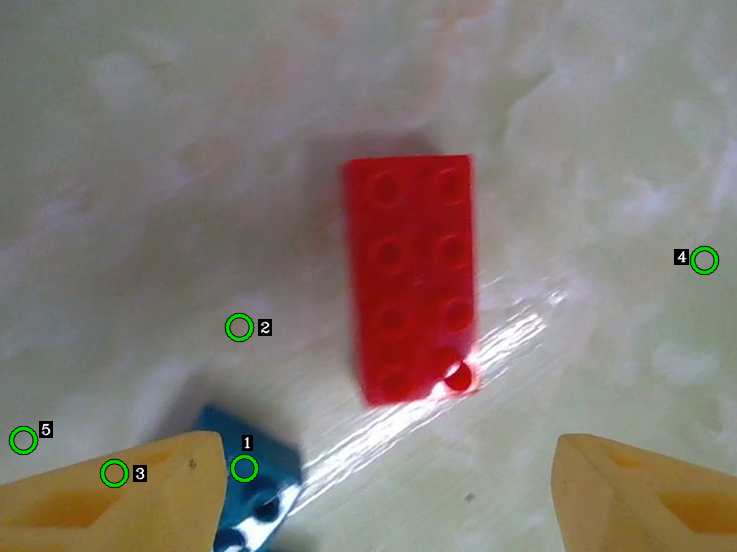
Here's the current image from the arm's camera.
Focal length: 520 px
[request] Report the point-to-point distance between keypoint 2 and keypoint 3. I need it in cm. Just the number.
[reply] 7.1
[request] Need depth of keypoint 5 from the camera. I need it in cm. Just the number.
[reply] 13.9
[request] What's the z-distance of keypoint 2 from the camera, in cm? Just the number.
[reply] 14.4
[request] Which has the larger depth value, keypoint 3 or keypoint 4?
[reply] keypoint 4
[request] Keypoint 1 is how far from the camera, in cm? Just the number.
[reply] 13.2
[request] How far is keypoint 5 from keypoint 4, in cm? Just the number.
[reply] 21.0
